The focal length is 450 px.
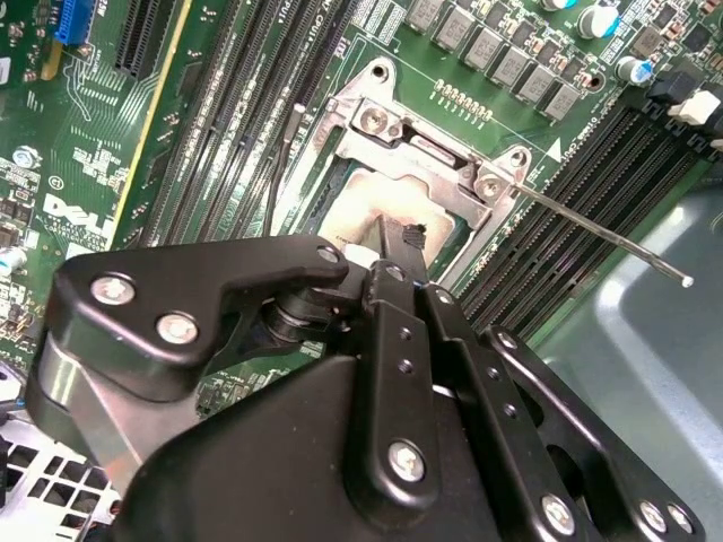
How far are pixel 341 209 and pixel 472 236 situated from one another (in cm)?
5.1

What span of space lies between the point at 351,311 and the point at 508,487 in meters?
0.056

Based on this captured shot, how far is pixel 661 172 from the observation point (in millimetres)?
156

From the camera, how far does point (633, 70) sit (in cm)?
13.3

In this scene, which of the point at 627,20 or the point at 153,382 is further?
the point at 627,20

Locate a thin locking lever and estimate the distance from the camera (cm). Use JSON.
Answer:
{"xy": [611, 237], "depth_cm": 11.1}

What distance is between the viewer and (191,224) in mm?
164

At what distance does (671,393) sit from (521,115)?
10.2cm

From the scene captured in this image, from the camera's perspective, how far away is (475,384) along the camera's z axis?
90mm

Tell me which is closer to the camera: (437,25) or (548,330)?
(437,25)

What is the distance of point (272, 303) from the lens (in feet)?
0.354

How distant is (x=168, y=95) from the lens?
0.389 feet

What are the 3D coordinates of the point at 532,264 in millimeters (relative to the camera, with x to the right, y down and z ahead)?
(67, -2, 174)

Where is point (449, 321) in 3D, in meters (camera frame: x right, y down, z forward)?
(0.022, 0.013, 0.112)

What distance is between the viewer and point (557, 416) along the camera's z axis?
10.2 cm

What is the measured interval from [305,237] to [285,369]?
0.349 ft

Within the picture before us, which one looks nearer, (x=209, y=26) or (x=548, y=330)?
(x=209, y=26)

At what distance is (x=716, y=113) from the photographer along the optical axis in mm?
133
